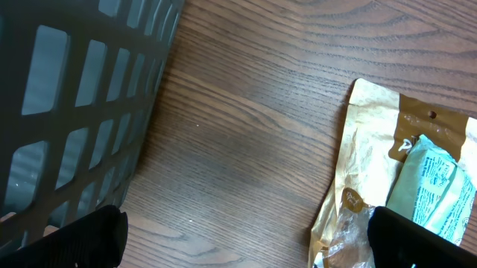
If a hook dragged the teal packet @ [433, 193] horizontally until it lined up with the picture's centre, would it move left or right?
left
In the camera image, which side of the teal packet @ [433, 193], left or right, is the one nearer the gripper?
left
